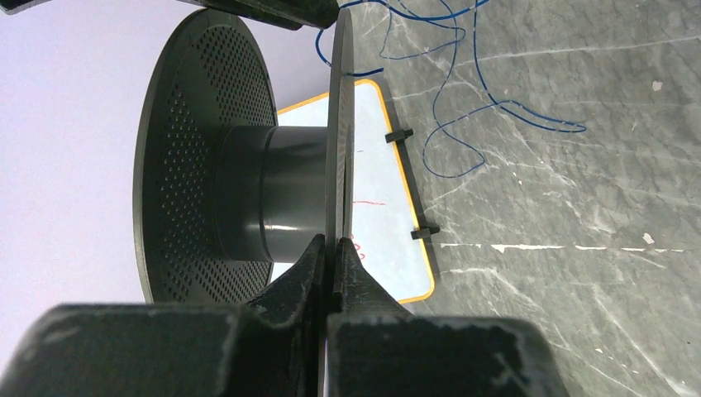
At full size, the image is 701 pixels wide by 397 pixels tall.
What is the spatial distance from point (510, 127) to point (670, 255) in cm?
17.0

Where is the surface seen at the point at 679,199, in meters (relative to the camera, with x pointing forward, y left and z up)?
(0.244, -0.229, 0.001)

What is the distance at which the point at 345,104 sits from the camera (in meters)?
0.141

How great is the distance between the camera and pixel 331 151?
4.74 inches

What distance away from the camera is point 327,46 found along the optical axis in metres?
0.696

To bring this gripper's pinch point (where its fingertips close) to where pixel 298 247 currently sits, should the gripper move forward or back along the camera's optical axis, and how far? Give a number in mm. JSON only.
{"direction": "forward", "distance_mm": 26}

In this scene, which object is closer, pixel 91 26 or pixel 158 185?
pixel 158 185

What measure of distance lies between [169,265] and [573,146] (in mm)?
321

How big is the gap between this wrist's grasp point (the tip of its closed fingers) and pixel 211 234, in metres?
0.056

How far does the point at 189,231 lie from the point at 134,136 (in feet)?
1.766

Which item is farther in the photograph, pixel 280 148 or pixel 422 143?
pixel 422 143

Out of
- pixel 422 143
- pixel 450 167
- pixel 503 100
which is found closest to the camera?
pixel 503 100

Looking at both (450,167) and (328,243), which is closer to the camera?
(328,243)

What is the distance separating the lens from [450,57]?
41.7 cm

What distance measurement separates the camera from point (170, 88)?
13.2cm

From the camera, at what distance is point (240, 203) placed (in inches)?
6.51

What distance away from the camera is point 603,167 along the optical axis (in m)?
0.286

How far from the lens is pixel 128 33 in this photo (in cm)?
58.9

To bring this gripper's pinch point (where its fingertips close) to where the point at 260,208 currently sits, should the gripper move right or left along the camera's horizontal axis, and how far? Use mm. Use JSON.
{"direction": "left", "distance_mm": 36}

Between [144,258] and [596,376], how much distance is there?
0.411 metres

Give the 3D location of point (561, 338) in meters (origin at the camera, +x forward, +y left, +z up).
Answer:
(0.371, -0.223, -0.145)

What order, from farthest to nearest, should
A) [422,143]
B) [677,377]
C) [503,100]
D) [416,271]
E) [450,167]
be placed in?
[416,271] > [422,143] > [450,167] > [503,100] > [677,377]

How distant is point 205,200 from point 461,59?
0.351 meters

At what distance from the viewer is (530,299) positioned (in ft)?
1.306

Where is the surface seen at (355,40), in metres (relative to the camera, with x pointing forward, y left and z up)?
(0.628, -0.010, 0.283)

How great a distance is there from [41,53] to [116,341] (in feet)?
2.410

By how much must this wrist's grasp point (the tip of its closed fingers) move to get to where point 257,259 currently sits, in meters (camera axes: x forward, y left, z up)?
(0.033, 0.041, -0.012)
